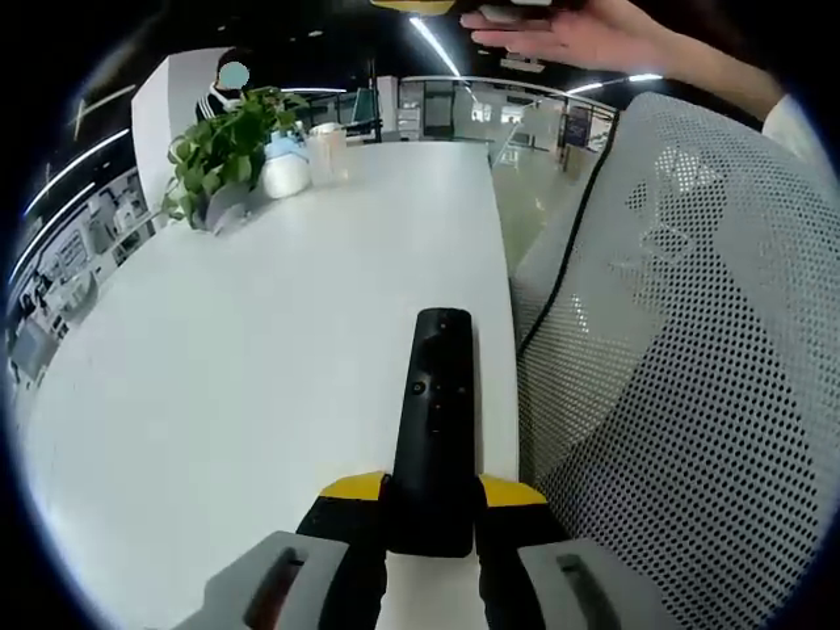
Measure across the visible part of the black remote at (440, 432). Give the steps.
True span ~ 3.5 cm
Edge pixels: (399, 430), (474, 434)
Span in the image = sqrt((474 - 399)**2 + (434 - 430)**2) = 75 px
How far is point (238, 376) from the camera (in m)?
0.169
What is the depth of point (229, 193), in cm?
37.9
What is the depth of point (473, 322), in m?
0.196
